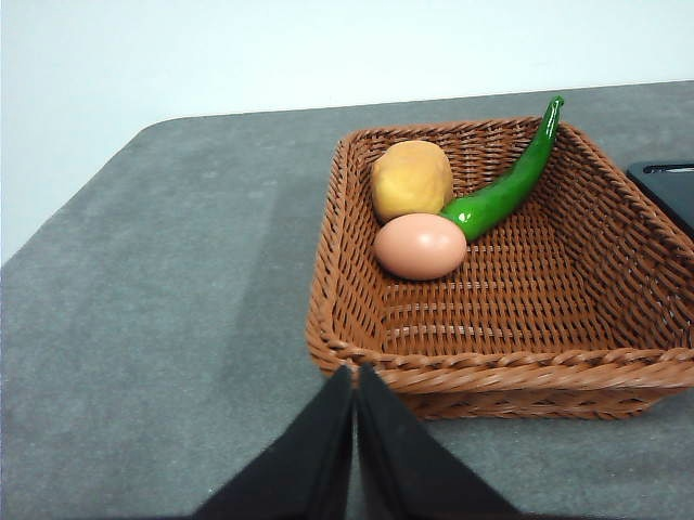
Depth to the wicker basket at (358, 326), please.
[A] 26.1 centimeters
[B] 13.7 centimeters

[A] 26.1 centimeters

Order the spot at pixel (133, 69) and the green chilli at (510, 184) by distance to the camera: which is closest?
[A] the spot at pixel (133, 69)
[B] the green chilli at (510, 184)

[B] the green chilli at (510, 184)

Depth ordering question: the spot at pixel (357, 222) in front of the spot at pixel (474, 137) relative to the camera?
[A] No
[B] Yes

[B] Yes

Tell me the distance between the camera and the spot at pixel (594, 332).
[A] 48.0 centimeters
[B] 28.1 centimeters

[B] 28.1 centimeters

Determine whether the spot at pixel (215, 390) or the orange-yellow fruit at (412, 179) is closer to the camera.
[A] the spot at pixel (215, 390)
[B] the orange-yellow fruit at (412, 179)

[A] the spot at pixel (215, 390)

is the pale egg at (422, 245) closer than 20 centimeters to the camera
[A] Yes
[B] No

[B] No

